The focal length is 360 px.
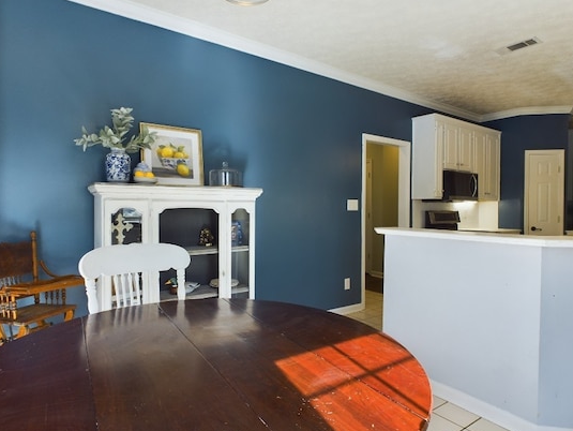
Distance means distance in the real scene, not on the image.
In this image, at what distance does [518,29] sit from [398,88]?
62.4 inches

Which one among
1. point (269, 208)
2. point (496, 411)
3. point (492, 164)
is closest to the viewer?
point (496, 411)

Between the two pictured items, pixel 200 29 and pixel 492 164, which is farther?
pixel 492 164

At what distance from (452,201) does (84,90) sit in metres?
4.61

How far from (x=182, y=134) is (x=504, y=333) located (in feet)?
8.34

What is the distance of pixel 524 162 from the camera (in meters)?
5.37

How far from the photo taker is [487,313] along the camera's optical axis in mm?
2125

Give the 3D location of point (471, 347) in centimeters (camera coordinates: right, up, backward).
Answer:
(110, -78, -221)

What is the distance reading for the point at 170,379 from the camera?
0.86m

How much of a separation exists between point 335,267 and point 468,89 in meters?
2.71

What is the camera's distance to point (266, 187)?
3401 millimetres

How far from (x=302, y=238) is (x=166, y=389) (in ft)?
9.53

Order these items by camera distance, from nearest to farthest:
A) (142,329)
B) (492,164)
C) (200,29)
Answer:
(142,329) < (200,29) < (492,164)

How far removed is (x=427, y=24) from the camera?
2797mm

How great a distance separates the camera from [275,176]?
3470 millimetres

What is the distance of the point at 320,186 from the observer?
12.5ft

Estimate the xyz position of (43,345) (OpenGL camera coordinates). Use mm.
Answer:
(-699, -373, -1046)

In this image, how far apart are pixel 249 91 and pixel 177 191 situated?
129 cm

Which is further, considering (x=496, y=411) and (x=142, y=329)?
(x=496, y=411)

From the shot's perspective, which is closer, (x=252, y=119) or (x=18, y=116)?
(x=18, y=116)

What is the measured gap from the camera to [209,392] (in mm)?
801

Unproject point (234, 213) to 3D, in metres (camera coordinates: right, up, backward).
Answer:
(-0.40, 0.01, -2.79)

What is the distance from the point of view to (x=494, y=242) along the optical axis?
6.79 ft
